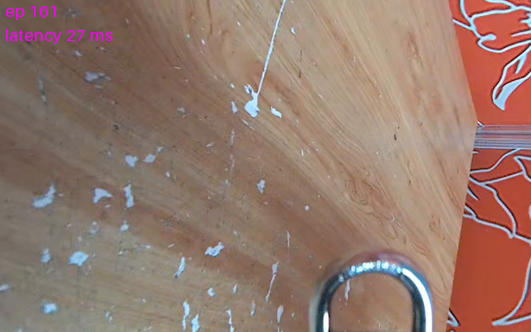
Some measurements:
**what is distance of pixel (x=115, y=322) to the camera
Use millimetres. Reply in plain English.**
I'd say 179 mm.

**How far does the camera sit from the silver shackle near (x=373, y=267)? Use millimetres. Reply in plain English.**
Approximately 79 mm.

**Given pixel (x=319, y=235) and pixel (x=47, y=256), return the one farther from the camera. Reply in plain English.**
pixel (x=319, y=235)

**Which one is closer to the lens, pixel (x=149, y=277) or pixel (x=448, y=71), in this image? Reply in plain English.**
Pretty sure it's pixel (x=149, y=277).

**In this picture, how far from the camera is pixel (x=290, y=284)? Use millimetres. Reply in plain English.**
266 mm.

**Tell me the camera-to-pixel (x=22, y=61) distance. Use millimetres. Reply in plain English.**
Pixel (x=22, y=61) sits about 153 mm away.

